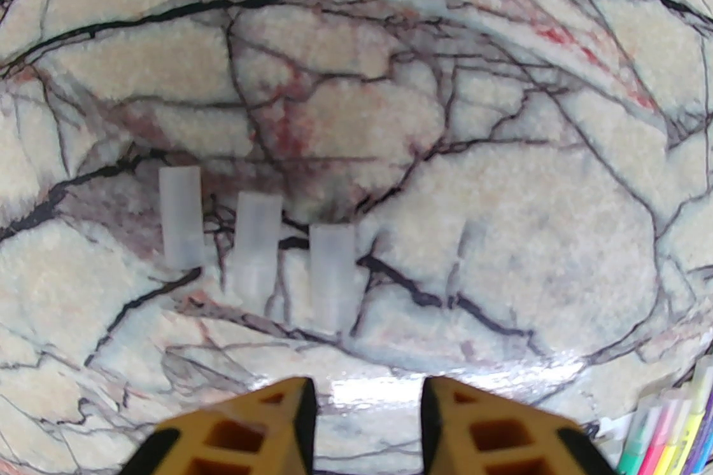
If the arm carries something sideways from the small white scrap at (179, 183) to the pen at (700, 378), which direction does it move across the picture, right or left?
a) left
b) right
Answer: b) right
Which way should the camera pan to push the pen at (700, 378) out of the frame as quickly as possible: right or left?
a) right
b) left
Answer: b) left
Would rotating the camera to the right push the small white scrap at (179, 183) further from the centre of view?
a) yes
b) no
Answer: a) yes
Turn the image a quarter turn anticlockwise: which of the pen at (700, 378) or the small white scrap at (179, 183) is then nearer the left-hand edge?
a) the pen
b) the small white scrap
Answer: b) the small white scrap
